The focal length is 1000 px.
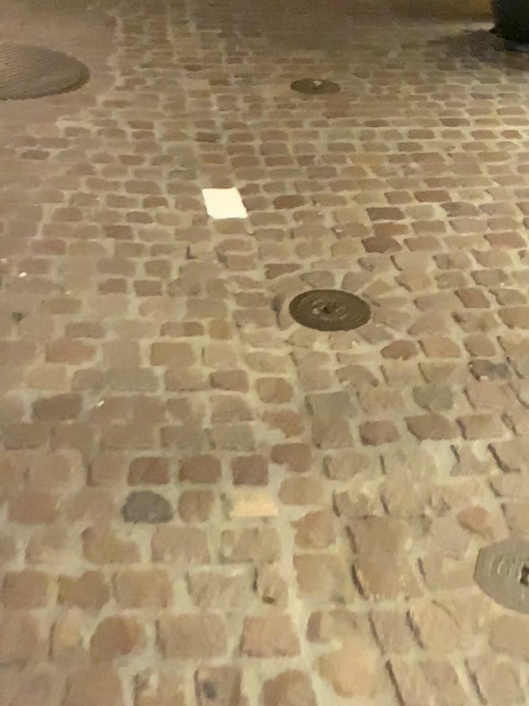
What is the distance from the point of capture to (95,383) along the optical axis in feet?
7.09

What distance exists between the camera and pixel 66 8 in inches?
190

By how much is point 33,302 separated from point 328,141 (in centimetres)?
147

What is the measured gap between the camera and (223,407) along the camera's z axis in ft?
7.00

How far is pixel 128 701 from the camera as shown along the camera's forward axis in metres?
1.46

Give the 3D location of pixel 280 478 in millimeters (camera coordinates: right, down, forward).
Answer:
(31, 244, 1944)

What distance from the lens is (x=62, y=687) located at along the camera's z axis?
1473 millimetres

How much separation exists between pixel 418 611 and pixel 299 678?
0.84 ft

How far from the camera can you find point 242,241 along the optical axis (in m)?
2.82

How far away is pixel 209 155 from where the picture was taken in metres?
3.35

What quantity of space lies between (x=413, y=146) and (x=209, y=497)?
2.00 metres

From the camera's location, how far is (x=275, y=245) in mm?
2805

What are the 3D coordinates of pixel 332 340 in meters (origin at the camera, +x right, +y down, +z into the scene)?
(0.16, -0.03, 2.40)

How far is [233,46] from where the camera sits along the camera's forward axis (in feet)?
14.9

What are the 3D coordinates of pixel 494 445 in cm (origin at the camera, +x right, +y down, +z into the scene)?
(47, 19, 207)
